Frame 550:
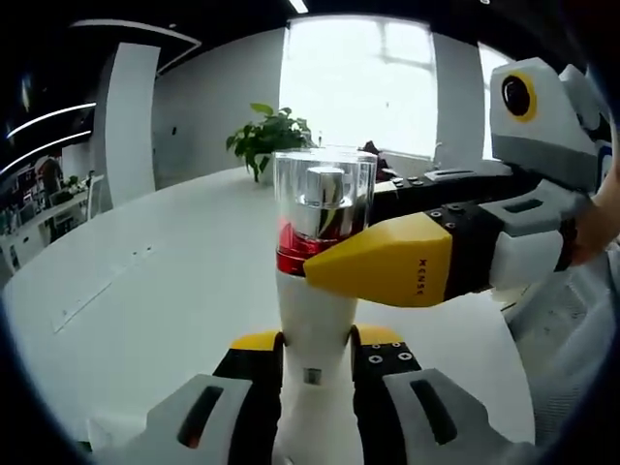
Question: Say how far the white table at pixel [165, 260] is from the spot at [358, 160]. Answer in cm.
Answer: 34.6 centimetres.

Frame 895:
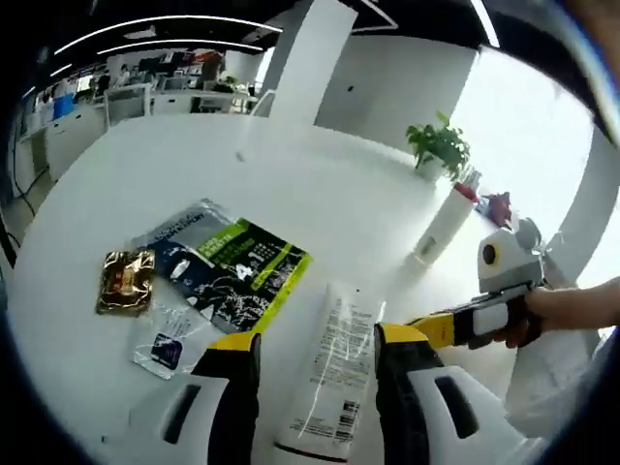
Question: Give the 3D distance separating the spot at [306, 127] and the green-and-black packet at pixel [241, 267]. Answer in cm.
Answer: 94.2 centimetres.

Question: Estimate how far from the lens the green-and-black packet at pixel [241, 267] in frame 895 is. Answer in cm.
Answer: 17.9 centimetres.

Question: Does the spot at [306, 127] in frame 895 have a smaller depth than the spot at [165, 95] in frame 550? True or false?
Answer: True.

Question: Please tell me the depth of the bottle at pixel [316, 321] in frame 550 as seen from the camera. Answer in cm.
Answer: 8.4 centimetres.

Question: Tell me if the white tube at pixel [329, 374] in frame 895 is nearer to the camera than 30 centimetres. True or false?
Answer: True.

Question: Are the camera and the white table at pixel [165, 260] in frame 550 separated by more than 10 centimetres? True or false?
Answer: True.

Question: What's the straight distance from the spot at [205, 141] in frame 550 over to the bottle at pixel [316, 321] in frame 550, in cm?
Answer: 293.9 centimetres.

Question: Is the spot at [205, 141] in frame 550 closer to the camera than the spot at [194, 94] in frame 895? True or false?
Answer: False.

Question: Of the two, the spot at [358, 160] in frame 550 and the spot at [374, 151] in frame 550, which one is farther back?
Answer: The spot at [374, 151] in frame 550.

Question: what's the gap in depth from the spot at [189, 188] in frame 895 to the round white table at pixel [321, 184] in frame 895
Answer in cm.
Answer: 13.2 centimetres.

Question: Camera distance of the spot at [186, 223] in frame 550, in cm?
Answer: 42.0 centimetres.

